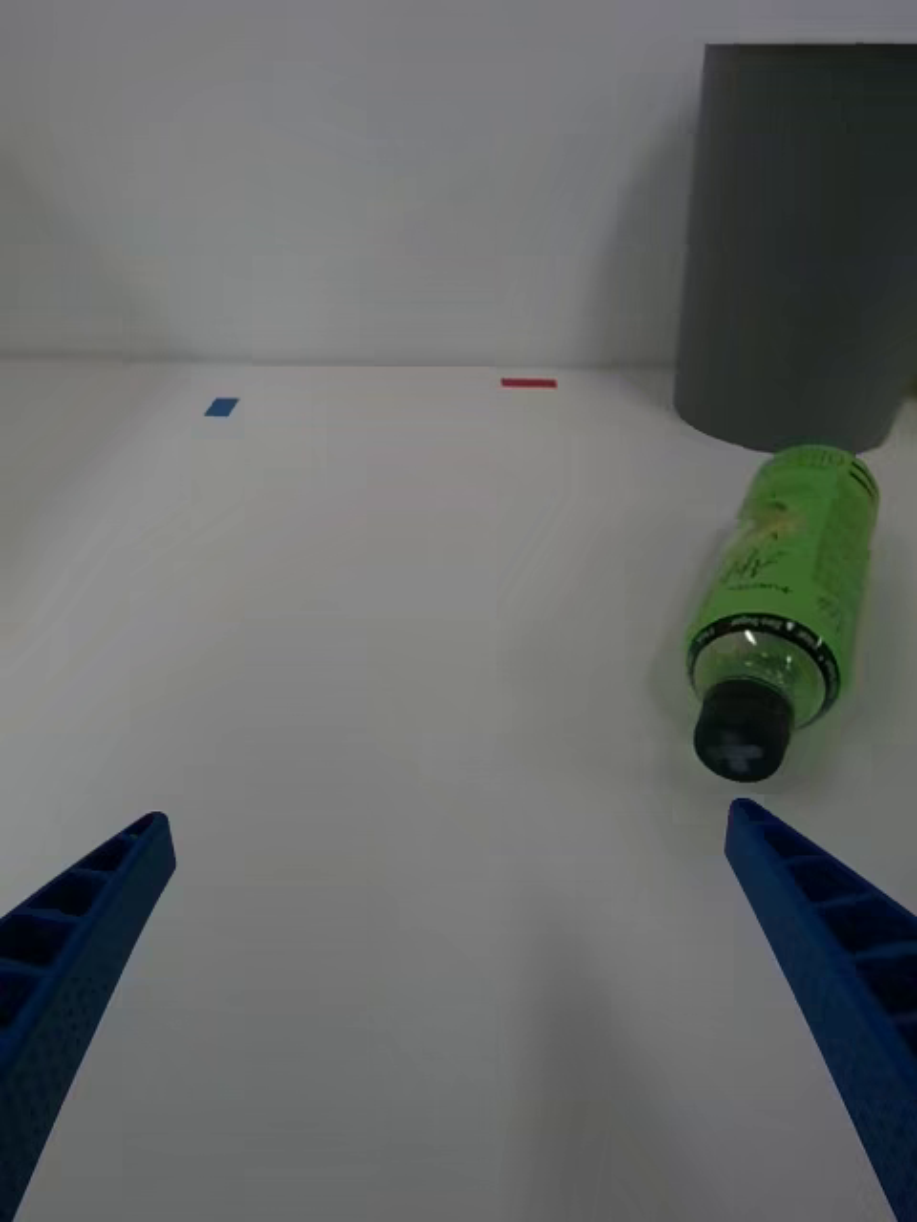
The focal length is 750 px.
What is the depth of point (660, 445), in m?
0.529
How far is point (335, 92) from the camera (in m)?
0.536
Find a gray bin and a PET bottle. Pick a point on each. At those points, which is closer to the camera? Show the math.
Gray bin: at (801, 239), depth: about 43.6 cm
PET bottle: at (789, 594), depth: about 27.8 cm
Depths: 27.8 < 43.6
Closer to the camera: PET bottle
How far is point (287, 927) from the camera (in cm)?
23.6
